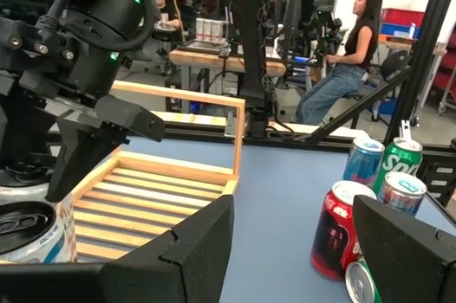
In the left-right direction, how far is the green can at (402, 157) from the fingers, in cm? Use signs: + is left. -> -22.3
In the left-right direction, how far is the white can at (19, 177) from the fingers, in cm? Positive means left. -> 21.6
In the left-right direction, how far is the red can at (335, 248) from the fingers, in cm? Use signs: + is left. -> -7.4
How far does the arm still need to advance before the fingertips are even with the red can at (335, 248), in cm? -> 19.4
